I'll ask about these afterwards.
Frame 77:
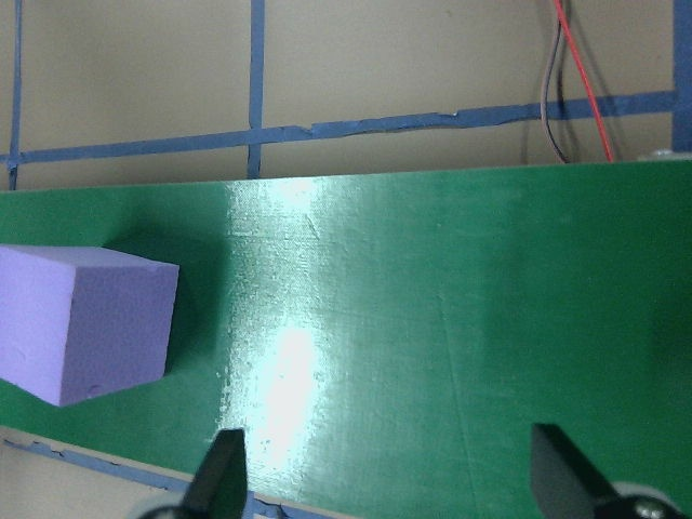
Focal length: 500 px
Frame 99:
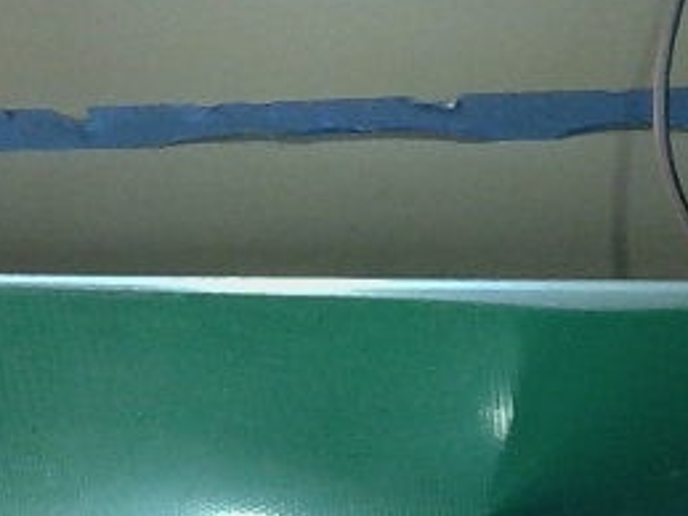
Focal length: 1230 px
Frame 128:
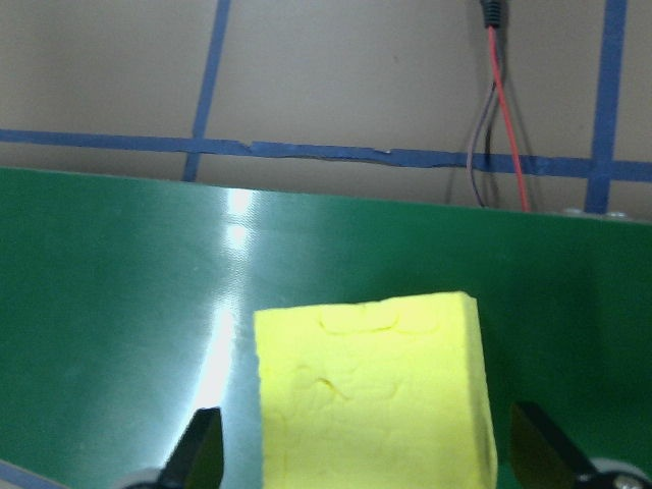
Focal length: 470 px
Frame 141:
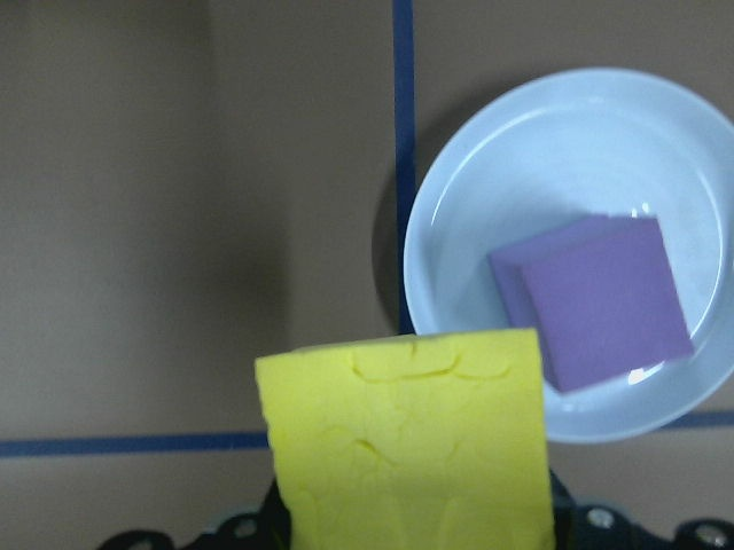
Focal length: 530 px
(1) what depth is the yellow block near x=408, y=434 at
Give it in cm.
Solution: approx. 11.0 centimetres
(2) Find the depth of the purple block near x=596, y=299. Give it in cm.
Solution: approx. 23.2 centimetres
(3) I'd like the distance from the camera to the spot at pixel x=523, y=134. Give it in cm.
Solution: approx. 26.3 centimetres
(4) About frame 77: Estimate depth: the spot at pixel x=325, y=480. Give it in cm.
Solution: approx. 22.3 centimetres
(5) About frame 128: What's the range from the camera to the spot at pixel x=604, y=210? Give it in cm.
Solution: approx. 22.7 centimetres
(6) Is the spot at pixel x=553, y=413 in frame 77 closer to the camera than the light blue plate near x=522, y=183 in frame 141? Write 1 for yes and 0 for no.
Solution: 1
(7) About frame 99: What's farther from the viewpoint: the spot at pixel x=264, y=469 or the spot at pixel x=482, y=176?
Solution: the spot at pixel x=482, y=176
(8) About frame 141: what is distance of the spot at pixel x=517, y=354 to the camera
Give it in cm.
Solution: approx. 10.9 centimetres
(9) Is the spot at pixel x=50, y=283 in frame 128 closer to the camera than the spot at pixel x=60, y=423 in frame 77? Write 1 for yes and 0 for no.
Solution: 1
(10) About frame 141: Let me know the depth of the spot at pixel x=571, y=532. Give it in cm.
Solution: approx. 10.7 centimetres
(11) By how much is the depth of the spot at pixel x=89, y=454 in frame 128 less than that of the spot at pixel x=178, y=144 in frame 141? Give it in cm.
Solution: 5.2 centimetres
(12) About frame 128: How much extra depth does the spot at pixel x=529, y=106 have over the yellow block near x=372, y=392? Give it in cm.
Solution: approx. 10.6 centimetres
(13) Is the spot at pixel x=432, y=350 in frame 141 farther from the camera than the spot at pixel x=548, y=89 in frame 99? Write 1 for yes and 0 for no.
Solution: 0
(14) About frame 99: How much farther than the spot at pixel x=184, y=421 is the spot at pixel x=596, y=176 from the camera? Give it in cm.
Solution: approx. 4.7 centimetres
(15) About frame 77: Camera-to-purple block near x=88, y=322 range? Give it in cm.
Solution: approx. 22.2 centimetres
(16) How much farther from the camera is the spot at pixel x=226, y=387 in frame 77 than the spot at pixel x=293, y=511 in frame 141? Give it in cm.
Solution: 12.8 centimetres
